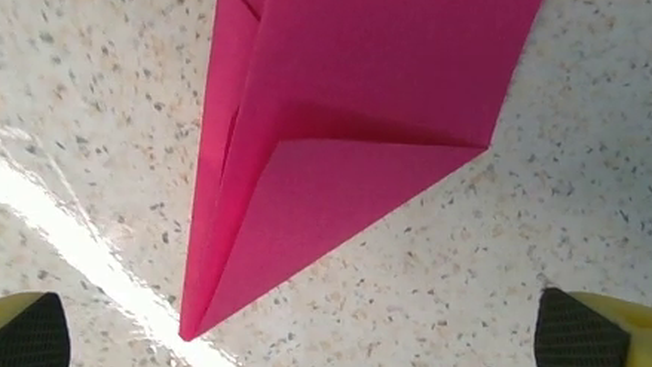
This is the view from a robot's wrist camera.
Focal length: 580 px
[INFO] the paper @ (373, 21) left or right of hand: Right
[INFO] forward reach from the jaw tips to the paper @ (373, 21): 0.117 metres
